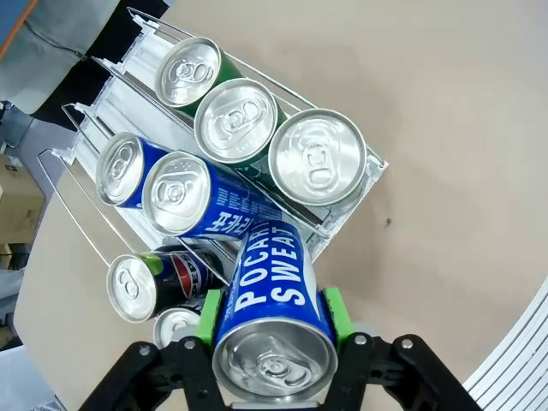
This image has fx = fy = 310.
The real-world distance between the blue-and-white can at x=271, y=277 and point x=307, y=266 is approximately 3 centimetres.
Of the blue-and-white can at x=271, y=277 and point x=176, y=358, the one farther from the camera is the blue-and-white can at x=271, y=277.
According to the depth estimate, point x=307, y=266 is 15 centimetres from the camera.
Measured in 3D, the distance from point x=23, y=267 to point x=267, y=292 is 237 centimetres.
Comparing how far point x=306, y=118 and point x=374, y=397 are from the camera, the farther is point x=374, y=397.
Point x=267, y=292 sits 12 centimetres from the camera.
